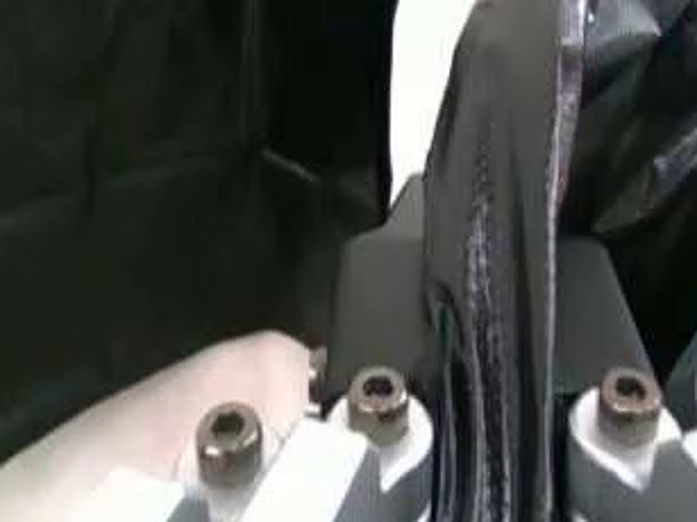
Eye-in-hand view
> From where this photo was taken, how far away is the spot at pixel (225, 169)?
50.4 cm or so.
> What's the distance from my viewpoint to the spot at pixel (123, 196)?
Close to 46.3 cm.
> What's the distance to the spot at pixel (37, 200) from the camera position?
43.0 cm, roughly.
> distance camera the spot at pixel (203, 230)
I'd say 50.7 cm.
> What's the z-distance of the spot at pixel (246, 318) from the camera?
Its depth is about 55.0 cm.
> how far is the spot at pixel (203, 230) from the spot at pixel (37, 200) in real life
11.1 cm or so.
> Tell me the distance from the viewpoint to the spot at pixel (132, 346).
Close to 49.6 cm.
